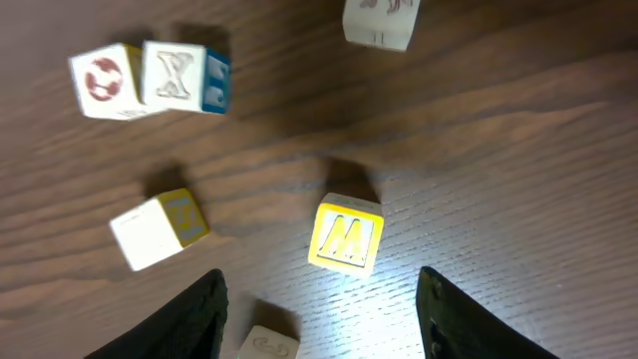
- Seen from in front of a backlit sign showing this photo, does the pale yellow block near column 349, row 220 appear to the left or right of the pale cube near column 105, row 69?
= right
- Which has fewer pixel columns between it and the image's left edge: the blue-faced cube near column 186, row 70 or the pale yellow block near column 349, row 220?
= the blue-faced cube
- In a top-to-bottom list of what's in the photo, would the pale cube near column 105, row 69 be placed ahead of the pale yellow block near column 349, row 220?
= yes
